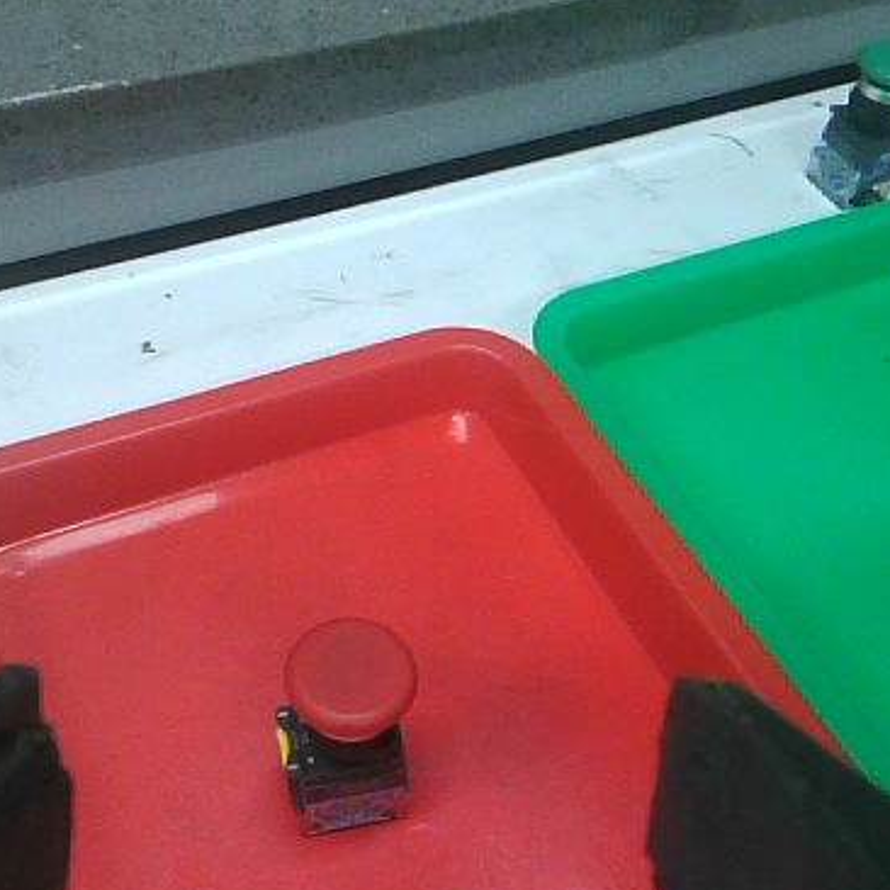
### Taking x to grow rightward, would the offset dx = x_object - x_centre for the green tray @ (886,409) be negative or positive?
Positive

### Which way must the camera pan, left or right, for the green tray @ (886,409) to arrive at the middle of the frame?
Right

